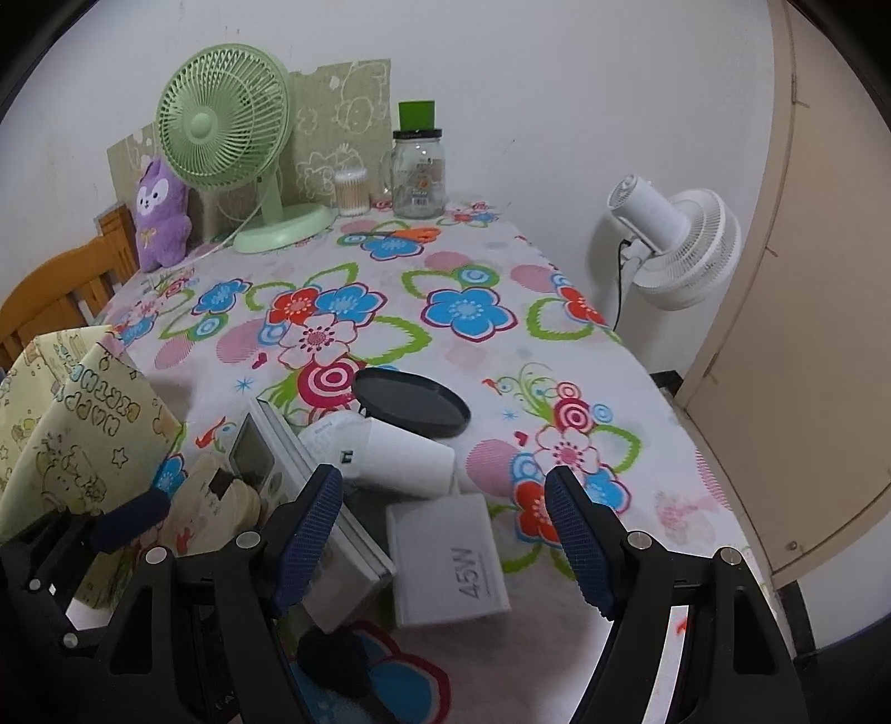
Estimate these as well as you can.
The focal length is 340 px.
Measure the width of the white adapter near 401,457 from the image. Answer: about 0.029 m
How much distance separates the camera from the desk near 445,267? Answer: about 0.361 m
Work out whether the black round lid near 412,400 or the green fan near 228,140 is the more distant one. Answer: the green fan
